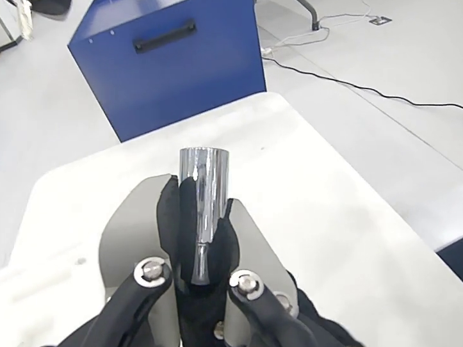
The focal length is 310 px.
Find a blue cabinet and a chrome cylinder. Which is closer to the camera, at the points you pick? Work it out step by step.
Blue cabinet: pixel (171, 56), depth ≈ 68.3 cm
Chrome cylinder: pixel (200, 197), depth ≈ 11.7 cm
Depths: 11.7 < 68.3
Closer: chrome cylinder
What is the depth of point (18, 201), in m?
1.81
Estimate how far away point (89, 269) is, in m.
0.43
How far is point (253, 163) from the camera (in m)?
0.54
